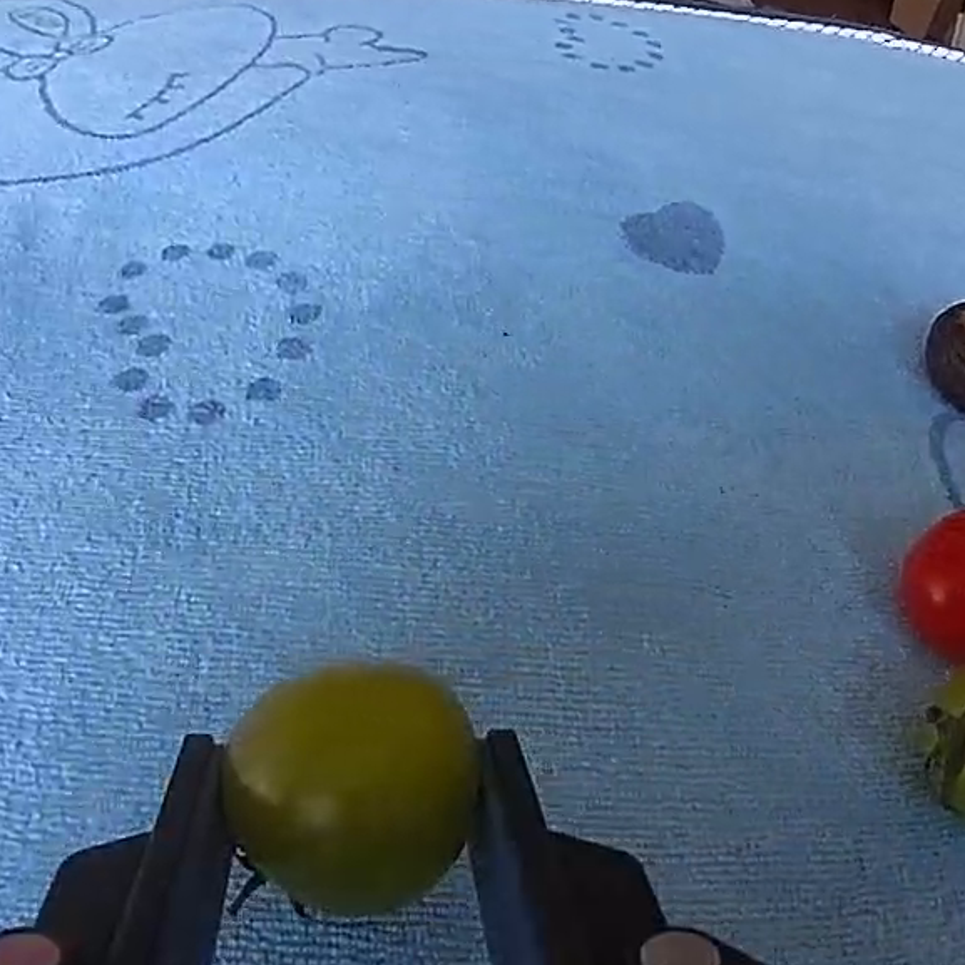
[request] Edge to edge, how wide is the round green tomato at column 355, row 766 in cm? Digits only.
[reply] 3
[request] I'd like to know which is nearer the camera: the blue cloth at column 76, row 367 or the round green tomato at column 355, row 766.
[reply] round green tomato
